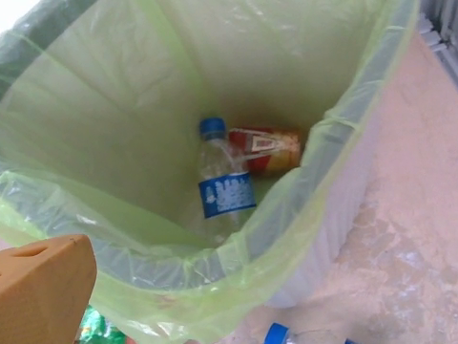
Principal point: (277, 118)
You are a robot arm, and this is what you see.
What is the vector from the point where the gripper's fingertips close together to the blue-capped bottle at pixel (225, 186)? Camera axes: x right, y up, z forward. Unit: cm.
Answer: [-5.8, -4.3, 32.5]
